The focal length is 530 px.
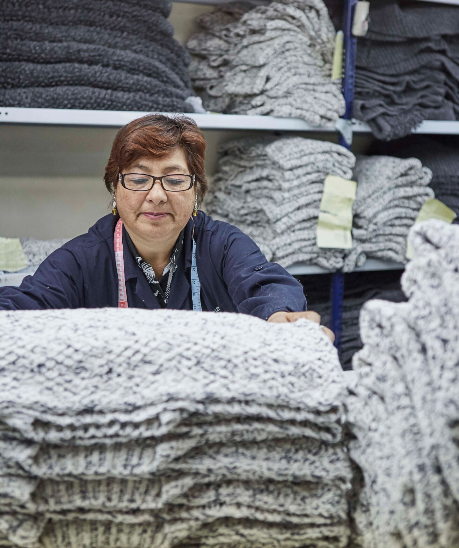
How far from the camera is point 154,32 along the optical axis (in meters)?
1.37

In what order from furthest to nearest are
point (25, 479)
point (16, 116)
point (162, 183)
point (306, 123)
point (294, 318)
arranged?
point (306, 123), point (16, 116), point (162, 183), point (294, 318), point (25, 479)

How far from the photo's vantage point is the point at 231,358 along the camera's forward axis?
389 mm

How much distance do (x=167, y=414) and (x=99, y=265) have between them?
26.8 inches

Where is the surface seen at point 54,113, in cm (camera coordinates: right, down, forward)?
(-41, -37, 123)

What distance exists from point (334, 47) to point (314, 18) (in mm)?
100

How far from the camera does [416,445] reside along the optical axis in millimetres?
344

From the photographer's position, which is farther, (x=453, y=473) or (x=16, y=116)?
(x=16, y=116)

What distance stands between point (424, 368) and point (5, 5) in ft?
4.24

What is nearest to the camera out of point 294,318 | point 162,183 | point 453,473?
point 453,473

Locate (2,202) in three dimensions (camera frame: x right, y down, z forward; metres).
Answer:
(-0.71, -0.22, 1.66)

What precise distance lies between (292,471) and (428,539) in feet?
0.33

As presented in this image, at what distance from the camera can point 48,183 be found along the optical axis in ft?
5.57

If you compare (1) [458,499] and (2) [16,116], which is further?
(2) [16,116]

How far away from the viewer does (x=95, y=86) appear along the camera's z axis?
130 centimetres

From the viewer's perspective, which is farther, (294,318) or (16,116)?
(16,116)

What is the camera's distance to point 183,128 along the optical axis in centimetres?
103

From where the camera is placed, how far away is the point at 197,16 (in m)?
1.71

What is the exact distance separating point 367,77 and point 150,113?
0.73m

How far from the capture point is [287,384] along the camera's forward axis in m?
0.39

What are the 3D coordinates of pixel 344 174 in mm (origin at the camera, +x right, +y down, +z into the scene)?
(339, -294, 1562)

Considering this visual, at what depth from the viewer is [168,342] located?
0.39 metres

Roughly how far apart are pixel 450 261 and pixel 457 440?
0.37 feet
